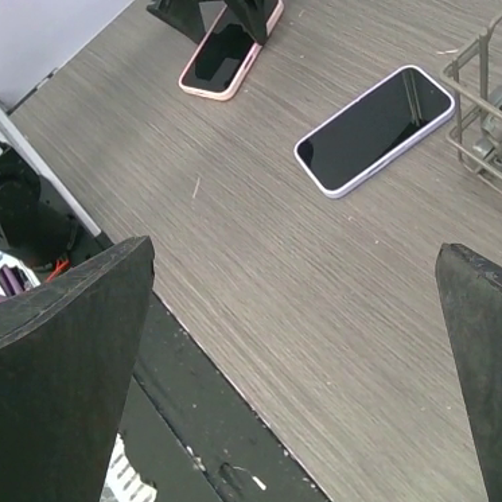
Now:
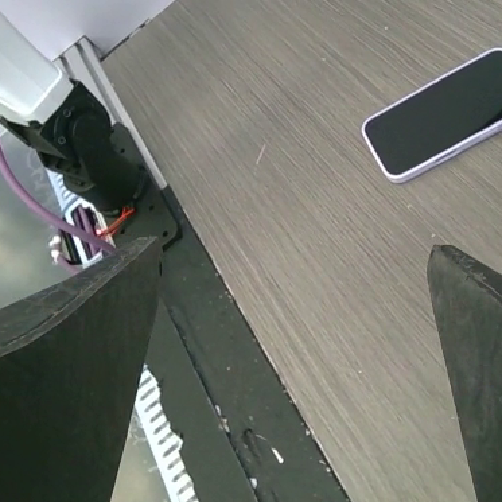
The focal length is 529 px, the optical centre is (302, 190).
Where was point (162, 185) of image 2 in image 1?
[95, 232]
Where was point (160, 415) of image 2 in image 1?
[128, 468]
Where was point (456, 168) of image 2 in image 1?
[388, 177]
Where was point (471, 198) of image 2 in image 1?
[406, 203]
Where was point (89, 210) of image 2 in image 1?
[16, 269]
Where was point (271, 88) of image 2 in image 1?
[197, 123]
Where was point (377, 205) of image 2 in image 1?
[319, 221]
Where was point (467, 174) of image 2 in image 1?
[399, 181]
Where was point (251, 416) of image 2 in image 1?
[225, 449]
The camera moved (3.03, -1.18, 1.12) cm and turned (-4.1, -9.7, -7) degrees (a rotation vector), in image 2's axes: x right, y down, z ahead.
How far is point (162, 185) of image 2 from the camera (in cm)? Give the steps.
In image 1: (95, 232)
Lens distortion: small
Corrected for the turn = (95, 232) rotated by (4.1, 9.7, 7) degrees = (192, 174)
Parallax in x = 192 - 162 = 30 px
Pixels from centre = 192 - 302 = -110 px
Depth = (focal length × move right - pixels from centre × move ahead) / parallax = (529 × 3.03 - (-110) × 1.12) / 30 = (1602.87 - (-123.2)) / 30 = 1726.07 / 30 = 57.5 cm
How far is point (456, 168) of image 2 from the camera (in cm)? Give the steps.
In image 1: (388, 177)
Lens distortion: small
Corrected for the turn = (388, 177) rotated by (4.1, 9.7, 7) degrees = (487, 154)
Parallax in x = 487 - 456 = 31 px
Pixels from centre = 487 - 302 = 185 px
Depth = (focal length × move right - pixels from centre × move ahead) / parallax = (529 × 3.03 - 185 × 1.12) / 31 = (1602.87 - 207.2) / 31 = 1395.67 / 31 = 45.0 cm
